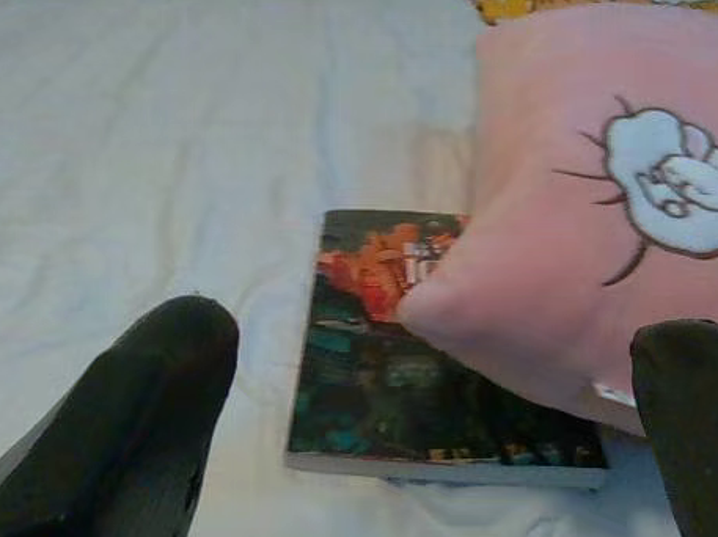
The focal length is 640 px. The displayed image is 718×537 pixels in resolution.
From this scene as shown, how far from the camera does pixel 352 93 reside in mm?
623

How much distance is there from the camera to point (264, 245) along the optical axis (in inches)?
15.79

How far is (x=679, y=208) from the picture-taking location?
0.233 meters

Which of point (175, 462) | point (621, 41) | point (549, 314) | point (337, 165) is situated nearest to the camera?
point (175, 462)

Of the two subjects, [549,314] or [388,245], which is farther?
[388,245]

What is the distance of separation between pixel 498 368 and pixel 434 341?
2.6 centimetres

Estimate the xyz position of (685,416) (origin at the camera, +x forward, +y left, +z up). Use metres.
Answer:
(0.084, -0.045, -0.020)

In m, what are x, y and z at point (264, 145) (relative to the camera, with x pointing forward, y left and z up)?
(0.526, 0.076, 0.101)

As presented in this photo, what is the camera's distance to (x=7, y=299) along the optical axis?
13.85 inches

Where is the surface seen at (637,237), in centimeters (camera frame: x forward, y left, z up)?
(22.4, -10.1, 1.1)

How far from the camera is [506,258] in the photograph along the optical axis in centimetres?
22.5

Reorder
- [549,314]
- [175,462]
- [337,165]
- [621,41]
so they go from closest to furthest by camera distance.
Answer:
[175,462], [549,314], [621,41], [337,165]

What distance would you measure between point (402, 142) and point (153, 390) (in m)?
0.480

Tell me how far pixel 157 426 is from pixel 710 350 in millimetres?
71

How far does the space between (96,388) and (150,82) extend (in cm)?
63.3

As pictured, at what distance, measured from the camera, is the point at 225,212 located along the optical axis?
434 millimetres

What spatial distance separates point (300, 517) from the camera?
0.829ft

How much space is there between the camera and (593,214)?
0.232 meters

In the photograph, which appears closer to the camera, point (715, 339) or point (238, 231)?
point (715, 339)

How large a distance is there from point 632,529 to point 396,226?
0.219 meters

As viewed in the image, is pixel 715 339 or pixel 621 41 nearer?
pixel 715 339

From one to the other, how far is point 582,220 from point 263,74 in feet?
1.663

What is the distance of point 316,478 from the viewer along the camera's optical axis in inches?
10.44
